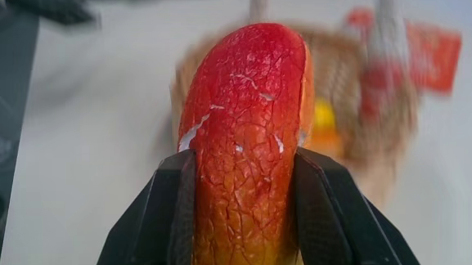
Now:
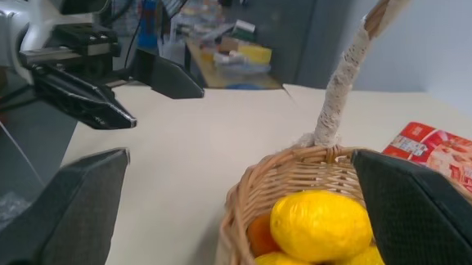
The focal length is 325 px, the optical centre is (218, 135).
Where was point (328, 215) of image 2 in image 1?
hidden
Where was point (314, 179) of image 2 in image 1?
hidden
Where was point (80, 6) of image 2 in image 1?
out of view
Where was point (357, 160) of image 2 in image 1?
on the gripper
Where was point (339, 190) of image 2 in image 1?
hidden
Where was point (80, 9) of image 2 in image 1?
out of view
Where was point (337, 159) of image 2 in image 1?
hidden
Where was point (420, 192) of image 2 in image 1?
on the gripper
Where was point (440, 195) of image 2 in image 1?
on the gripper
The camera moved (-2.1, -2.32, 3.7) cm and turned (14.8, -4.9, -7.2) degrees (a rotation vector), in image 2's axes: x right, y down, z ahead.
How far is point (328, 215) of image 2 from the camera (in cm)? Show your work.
In image 1: hidden, so can't triangulate
Depth ≈ 23.3 cm
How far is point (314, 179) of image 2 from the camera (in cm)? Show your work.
In image 1: hidden, so can't triangulate
Depth ≈ 29.4 cm
